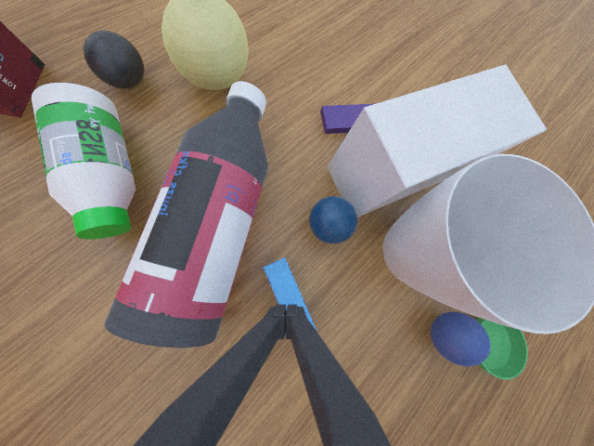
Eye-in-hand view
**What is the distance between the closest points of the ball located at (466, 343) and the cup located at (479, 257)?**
approximately 16 mm

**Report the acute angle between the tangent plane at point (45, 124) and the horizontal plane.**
approximately 21 deg

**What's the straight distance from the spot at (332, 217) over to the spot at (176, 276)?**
approximately 109 mm

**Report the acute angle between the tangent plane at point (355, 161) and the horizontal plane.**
approximately 90 deg

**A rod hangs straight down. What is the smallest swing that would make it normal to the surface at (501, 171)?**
approximately 85 deg

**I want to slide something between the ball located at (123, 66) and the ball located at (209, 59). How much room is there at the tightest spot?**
approximately 25 mm

